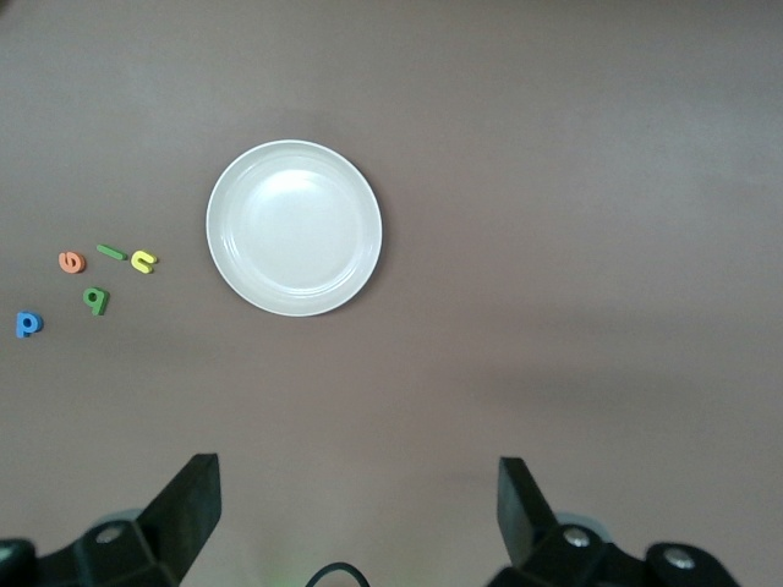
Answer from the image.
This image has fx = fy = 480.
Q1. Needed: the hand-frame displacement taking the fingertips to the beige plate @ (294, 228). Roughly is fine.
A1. Left 103 mm, then up 92 mm, then forward 404 mm.

